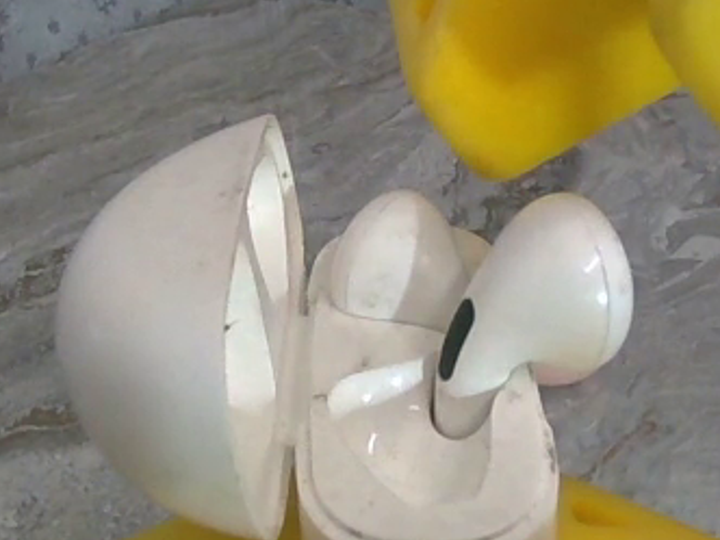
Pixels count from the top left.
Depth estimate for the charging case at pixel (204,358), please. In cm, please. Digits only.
5.5

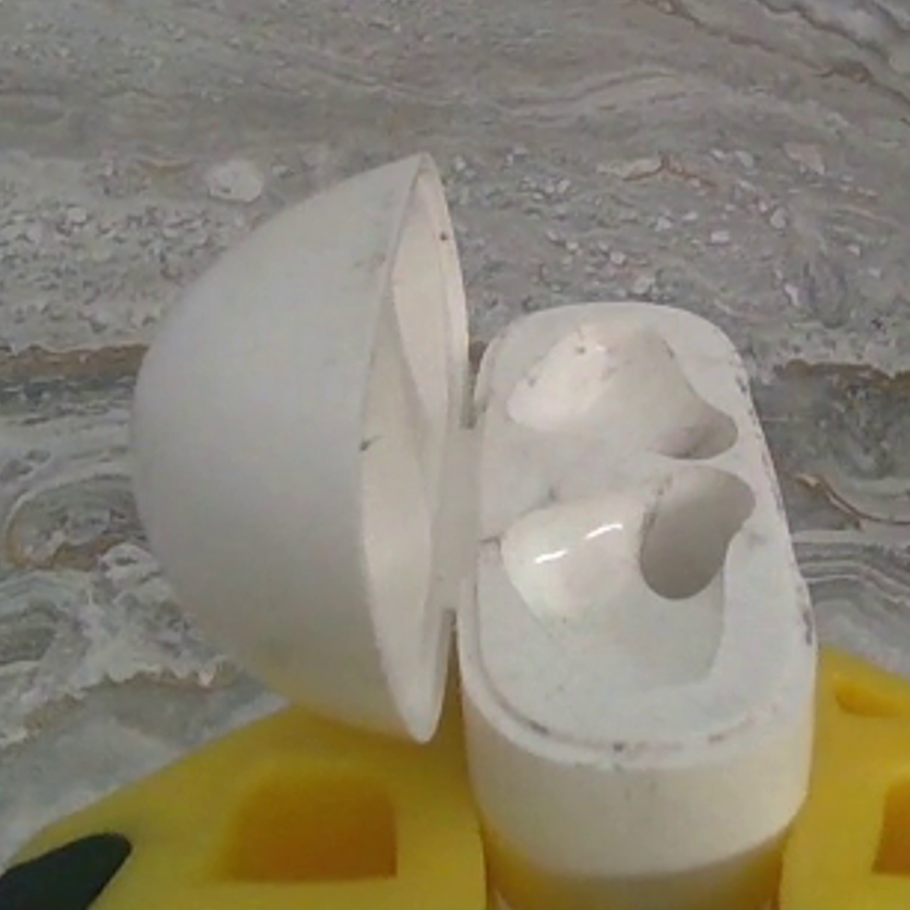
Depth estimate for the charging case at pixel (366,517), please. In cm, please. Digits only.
5.7

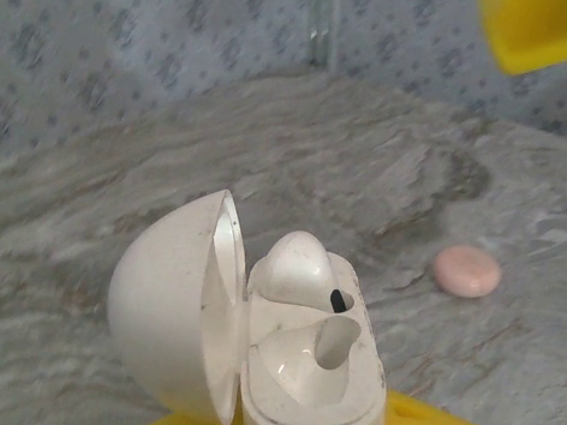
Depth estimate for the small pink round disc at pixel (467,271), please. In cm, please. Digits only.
35.1

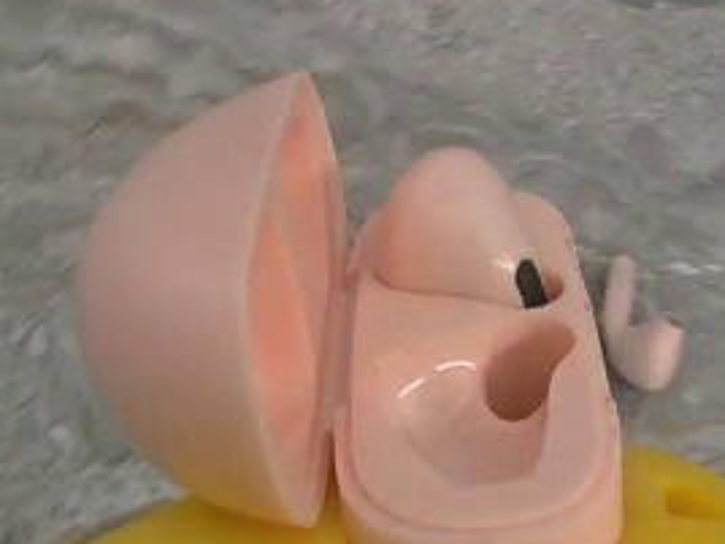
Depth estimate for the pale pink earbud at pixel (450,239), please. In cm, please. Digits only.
8.8

